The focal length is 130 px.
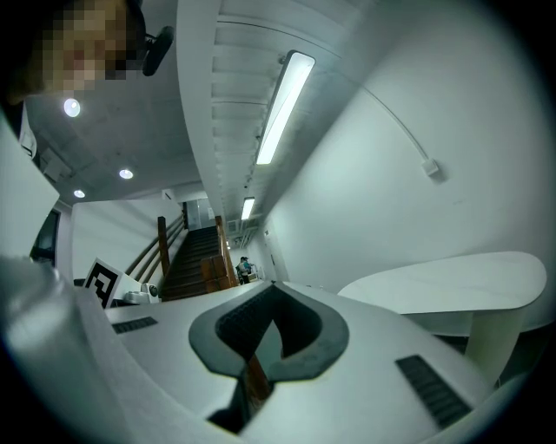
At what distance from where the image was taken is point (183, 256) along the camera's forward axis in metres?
2.833

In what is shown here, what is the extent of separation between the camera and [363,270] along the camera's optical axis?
115.4cm

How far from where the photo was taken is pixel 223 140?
1.374 m

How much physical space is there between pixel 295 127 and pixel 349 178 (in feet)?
3.301

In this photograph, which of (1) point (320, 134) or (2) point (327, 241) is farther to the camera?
(2) point (327, 241)

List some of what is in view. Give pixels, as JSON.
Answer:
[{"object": "tabletop", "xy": [451, 278]}]

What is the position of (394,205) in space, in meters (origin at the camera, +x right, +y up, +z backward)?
(0.871, 0.107, -0.791)

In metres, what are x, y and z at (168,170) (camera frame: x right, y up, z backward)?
(-4.235, 1.884, -3.994)

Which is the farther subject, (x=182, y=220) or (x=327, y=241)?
(x=182, y=220)

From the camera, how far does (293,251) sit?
2.533 meters

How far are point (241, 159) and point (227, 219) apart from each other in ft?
8.133

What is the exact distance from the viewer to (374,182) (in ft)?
2.973

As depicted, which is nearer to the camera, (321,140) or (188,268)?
(321,140)

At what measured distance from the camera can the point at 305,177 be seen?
172.5 centimetres

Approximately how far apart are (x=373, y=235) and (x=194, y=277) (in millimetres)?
2871

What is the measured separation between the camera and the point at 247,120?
4.006 ft

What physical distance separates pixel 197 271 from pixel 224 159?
2.163 metres

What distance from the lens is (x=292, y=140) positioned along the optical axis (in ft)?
5.691
